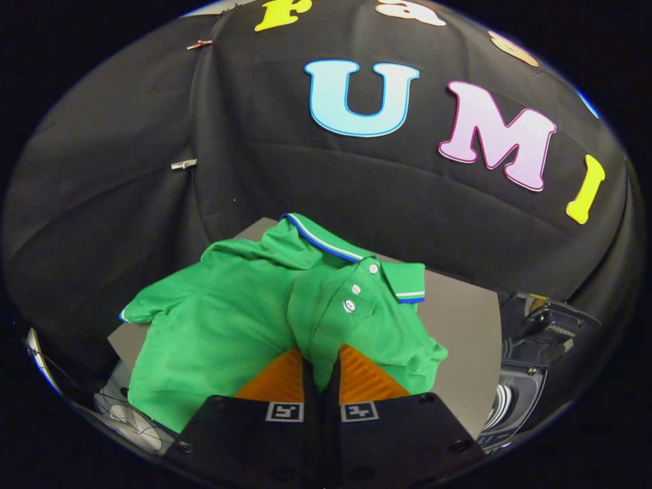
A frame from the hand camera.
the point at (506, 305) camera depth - 27.2 in.
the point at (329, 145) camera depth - 24.2 in.
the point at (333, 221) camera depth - 31.6 in.
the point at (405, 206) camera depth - 26.3 in.
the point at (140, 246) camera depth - 23.3 in.
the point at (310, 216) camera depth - 32.5 in.
